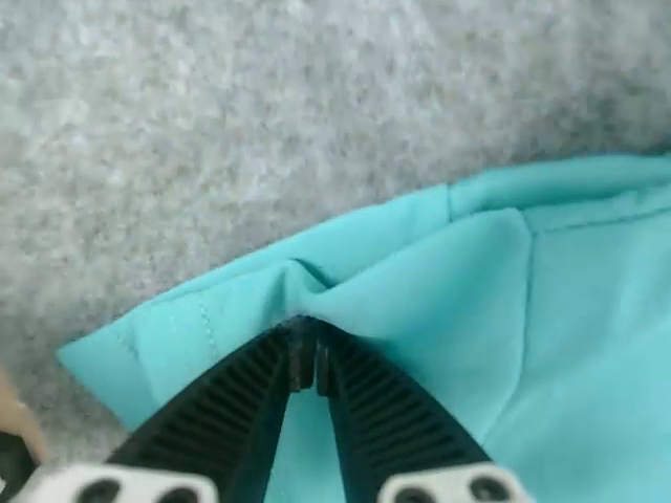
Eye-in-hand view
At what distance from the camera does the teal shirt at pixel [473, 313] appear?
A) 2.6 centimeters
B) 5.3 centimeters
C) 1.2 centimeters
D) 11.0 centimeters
D
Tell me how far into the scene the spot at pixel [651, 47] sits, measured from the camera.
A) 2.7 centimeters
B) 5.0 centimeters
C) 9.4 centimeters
C
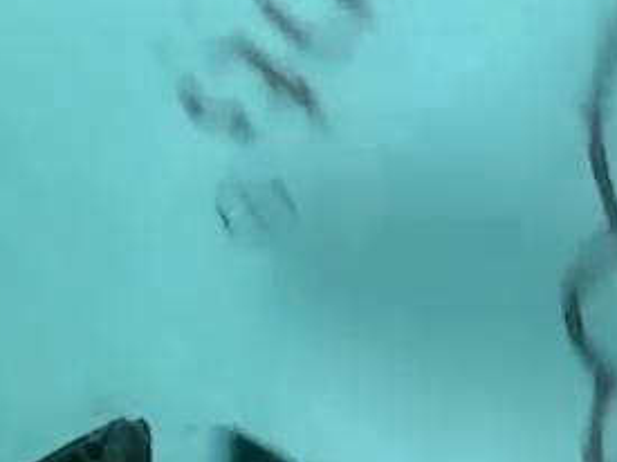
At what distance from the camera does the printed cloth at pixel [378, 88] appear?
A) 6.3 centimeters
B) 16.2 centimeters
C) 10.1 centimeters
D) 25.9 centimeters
B
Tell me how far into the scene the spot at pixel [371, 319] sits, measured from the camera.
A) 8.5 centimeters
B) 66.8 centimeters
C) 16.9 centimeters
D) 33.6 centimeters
C
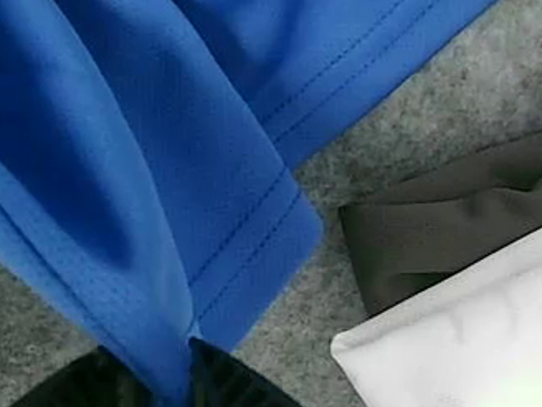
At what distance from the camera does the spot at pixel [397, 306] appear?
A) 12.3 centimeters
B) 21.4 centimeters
B
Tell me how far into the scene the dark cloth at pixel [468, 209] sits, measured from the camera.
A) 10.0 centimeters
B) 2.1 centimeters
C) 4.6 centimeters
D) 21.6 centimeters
D
